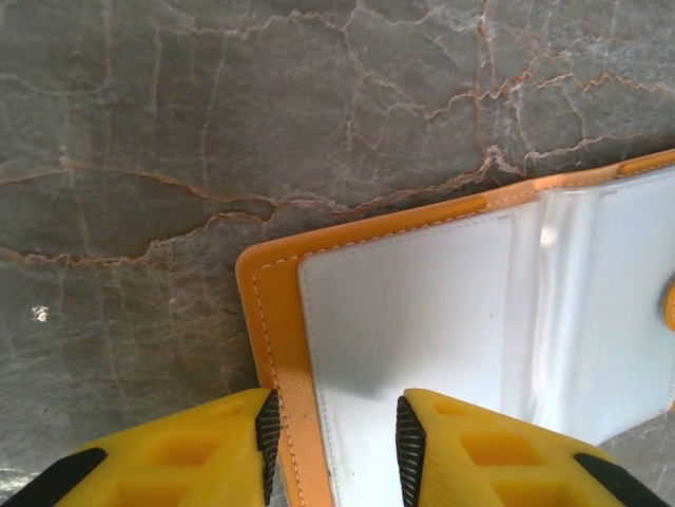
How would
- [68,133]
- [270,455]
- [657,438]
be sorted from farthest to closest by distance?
1. [657,438]
2. [270,455]
3. [68,133]

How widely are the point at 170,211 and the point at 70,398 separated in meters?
0.04

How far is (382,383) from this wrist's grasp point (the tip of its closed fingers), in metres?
0.01

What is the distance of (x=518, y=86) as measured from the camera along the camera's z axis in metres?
0.10

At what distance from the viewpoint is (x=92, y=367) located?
0.08 meters

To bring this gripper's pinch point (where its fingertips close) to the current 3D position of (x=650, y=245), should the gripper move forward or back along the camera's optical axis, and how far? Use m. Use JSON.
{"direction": "forward", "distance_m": 0.023}

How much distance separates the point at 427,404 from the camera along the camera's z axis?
0.265ft

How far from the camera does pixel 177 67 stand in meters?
0.07

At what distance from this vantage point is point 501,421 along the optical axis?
0.07 m

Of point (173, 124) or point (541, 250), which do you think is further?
point (541, 250)

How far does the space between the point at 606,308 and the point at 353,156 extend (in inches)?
3.50

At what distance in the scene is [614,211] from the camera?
0.355 feet

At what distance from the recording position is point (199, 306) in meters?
0.09

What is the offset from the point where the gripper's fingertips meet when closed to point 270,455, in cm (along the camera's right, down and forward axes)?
(-1.5, 1.0, -0.2)

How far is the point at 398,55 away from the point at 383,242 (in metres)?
0.04

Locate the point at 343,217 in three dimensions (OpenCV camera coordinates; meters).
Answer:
(0.002, -0.008, 0.091)

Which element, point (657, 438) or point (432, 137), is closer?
point (432, 137)

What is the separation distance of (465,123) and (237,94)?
5.1cm

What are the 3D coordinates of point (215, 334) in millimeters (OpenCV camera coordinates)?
(-25, 17, 90)

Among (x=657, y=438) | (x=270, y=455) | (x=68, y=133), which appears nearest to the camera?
(x=68, y=133)

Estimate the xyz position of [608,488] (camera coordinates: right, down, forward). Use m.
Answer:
(0.037, 0.031, 0.055)

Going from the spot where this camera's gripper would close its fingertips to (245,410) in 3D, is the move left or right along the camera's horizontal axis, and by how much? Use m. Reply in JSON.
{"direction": "left", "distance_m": 0.018}

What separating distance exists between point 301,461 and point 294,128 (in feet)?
0.26

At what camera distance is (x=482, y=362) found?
0.11 meters

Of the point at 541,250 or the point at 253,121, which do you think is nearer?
the point at 253,121

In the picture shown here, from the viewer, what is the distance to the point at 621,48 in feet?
0.34

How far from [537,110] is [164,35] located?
8.4 centimetres
